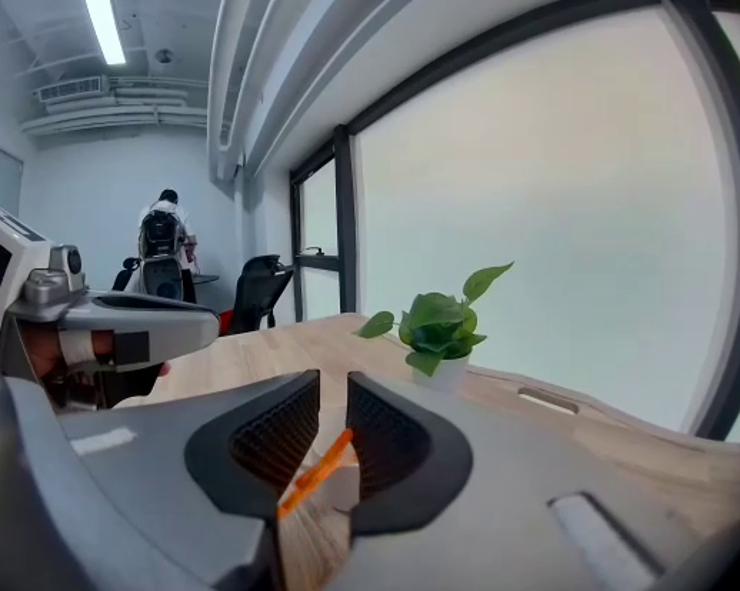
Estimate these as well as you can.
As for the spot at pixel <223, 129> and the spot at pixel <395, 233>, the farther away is the spot at pixel <223, 129>.
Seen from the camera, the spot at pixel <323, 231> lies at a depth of 5.0 ft.
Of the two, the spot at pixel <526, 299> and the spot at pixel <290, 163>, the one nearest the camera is the spot at pixel <526, 299>.
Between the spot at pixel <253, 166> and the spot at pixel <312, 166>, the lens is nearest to the spot at pixel <312, 166>.
